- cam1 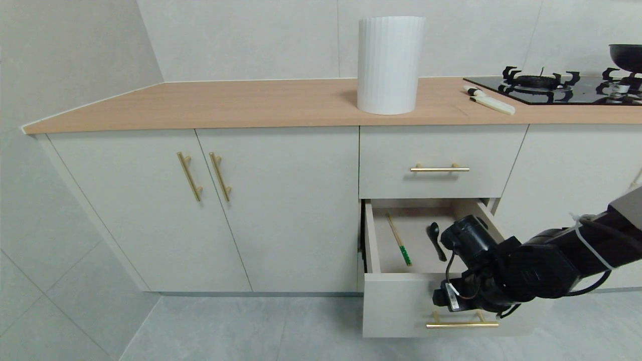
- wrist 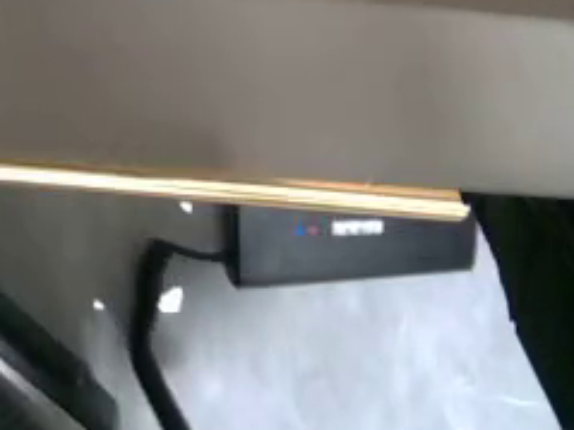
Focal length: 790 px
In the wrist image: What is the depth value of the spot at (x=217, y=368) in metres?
roughly 0.759 m
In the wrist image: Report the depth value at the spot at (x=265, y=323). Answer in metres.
roughly 0.755 m
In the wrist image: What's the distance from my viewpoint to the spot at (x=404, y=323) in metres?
roughly 0.797 m
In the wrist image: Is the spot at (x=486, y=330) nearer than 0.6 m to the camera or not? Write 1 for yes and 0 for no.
0
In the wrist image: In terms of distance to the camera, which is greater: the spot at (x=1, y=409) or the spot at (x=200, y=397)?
the spot at (x=200, y=397)
